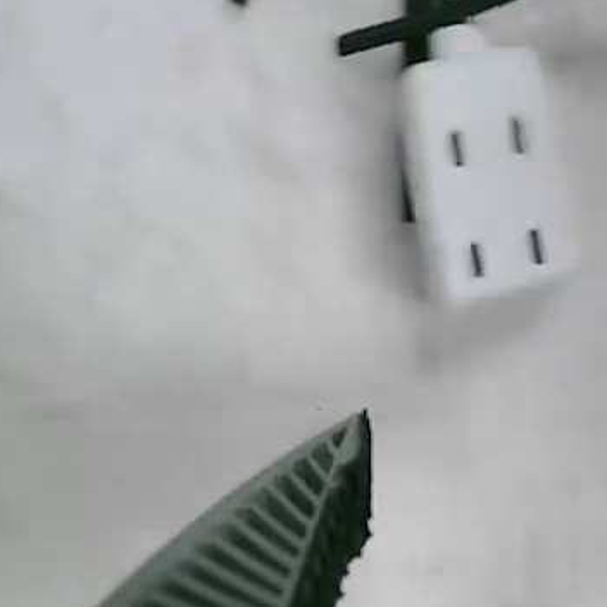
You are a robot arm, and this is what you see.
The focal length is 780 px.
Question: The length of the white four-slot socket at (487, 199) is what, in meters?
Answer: ~0.053 meters

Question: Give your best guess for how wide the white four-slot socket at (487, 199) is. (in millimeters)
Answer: ~33 millimeters

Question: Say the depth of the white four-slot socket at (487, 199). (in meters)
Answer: ~0.167 meters

